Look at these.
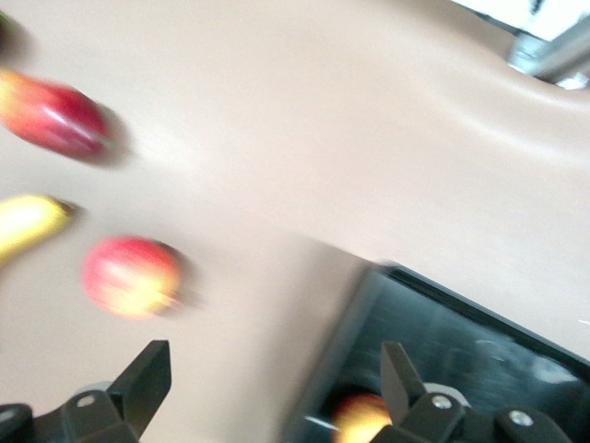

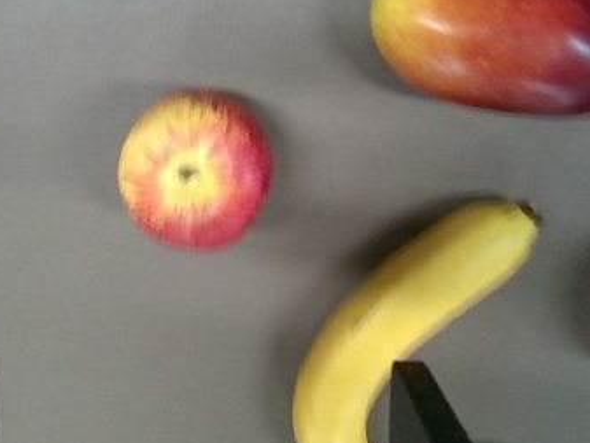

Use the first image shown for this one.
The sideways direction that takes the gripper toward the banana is left.
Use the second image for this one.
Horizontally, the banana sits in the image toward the right.
